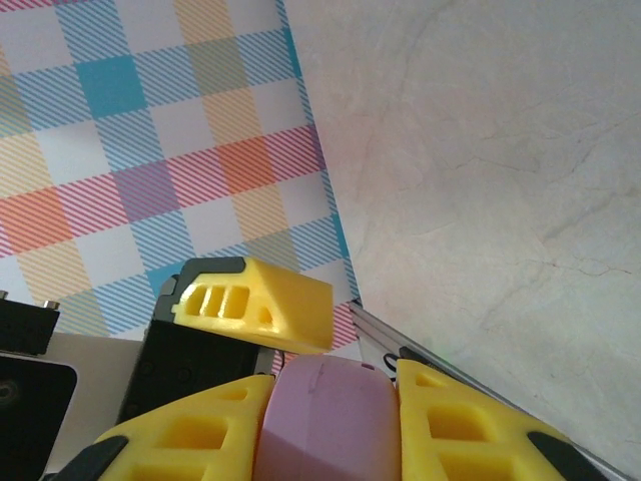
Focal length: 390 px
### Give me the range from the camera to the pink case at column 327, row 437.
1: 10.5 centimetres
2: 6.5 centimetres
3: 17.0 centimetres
2: 6.5 centimetres

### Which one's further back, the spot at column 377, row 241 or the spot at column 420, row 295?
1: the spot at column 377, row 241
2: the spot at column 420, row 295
1: the spot at column 377, row 241

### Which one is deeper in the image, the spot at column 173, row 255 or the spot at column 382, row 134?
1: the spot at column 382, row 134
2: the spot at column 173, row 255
2: the spot at column 173, row 255

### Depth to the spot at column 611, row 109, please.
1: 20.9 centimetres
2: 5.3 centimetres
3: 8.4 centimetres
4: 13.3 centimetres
1: 20.9 centimetres

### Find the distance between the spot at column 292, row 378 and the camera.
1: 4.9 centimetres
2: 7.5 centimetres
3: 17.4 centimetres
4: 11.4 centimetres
2: 7.5 centimetres

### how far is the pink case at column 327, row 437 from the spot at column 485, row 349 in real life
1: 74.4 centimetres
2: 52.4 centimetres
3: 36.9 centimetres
3: 36.9 centimetres

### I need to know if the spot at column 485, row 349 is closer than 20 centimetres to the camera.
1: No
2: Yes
1: No

